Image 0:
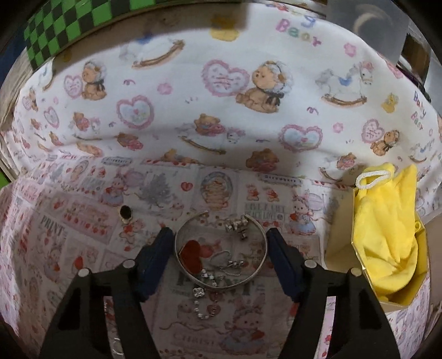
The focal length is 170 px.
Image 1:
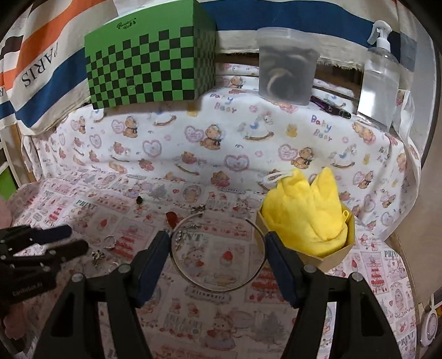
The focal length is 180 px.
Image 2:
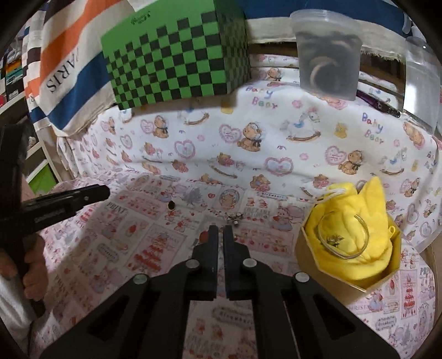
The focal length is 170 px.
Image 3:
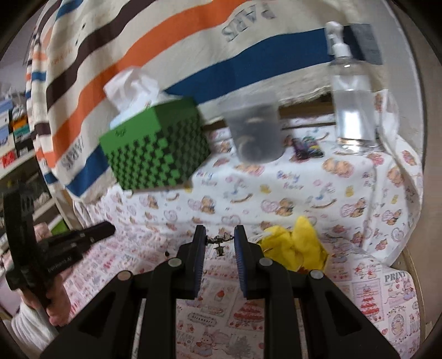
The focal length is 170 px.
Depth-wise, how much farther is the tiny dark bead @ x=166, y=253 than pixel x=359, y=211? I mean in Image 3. approx. 4.6 in
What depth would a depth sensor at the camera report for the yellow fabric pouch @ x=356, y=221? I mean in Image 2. approx. 5.6 in
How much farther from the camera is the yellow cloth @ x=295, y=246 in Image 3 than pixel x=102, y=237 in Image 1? 1.5 in
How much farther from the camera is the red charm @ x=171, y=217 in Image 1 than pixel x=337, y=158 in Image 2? 2.2 in
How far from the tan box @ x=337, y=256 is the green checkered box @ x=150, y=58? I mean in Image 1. approx. 11.7 in
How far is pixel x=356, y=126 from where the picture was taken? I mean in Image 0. approx. 3.8 in
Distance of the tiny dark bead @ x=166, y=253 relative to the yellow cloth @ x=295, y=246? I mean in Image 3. approx. 9.9 in
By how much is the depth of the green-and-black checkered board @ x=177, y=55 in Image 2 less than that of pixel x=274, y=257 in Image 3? 4.0 in
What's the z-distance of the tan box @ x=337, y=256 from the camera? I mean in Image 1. approx. 5.3 in
